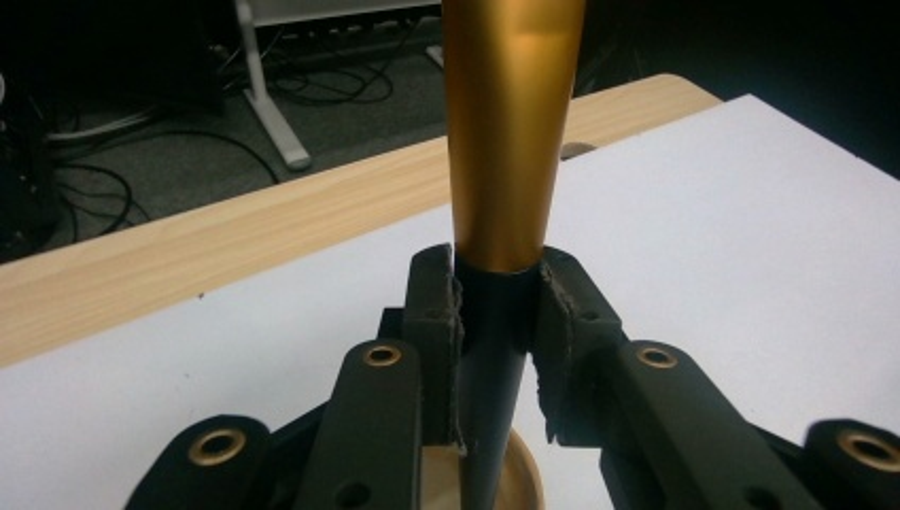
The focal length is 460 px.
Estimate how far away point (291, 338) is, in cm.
26.3
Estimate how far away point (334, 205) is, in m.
0.363
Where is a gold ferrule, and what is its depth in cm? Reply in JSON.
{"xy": [510, 37], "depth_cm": 6.5}
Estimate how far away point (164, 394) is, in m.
0.234
